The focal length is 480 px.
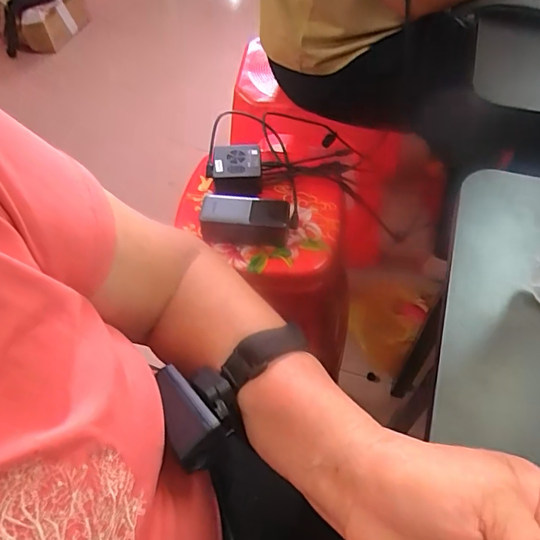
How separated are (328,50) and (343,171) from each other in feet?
0.653

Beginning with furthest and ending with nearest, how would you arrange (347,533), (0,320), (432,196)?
(432,196), (347,533), (0,320)

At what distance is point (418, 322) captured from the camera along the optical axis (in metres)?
0.902

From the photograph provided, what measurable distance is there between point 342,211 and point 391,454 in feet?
1.867

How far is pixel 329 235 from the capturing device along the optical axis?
2.424 ft

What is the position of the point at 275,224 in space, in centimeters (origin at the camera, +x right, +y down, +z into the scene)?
(0.8, -6.6, 69.5)

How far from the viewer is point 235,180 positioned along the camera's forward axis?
0.749m

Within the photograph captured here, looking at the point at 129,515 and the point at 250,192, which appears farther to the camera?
the point at 250,192

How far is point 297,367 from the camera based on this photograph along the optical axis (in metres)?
0.295

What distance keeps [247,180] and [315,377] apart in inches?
19.60

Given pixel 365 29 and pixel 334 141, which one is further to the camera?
pixel 334 141

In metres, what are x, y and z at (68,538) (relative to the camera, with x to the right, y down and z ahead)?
(-0.089, 0.119, 0.213)

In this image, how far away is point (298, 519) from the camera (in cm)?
49.4

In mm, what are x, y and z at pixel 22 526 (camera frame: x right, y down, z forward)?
(-105, 109, 203)

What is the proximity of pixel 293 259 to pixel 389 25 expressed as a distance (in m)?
0.375

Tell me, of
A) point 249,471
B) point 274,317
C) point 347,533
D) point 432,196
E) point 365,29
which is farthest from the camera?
point 432,196

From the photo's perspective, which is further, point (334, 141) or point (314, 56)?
point (334, 141)

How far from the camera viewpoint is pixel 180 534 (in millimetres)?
289

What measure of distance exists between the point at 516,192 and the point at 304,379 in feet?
0.809

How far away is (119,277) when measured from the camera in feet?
1.040

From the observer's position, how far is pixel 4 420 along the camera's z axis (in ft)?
0.657

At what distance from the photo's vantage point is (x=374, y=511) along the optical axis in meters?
0.227

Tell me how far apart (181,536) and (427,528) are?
154 millimetres
